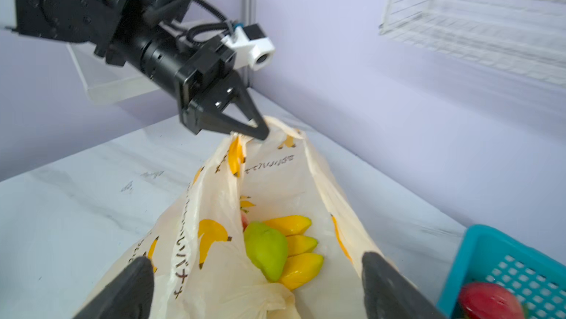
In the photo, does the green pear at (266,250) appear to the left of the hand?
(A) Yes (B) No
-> B
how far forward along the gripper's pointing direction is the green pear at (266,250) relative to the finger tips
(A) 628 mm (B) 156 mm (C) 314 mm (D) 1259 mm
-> B
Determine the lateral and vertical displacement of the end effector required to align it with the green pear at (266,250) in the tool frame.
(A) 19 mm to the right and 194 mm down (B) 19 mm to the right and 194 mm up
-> A
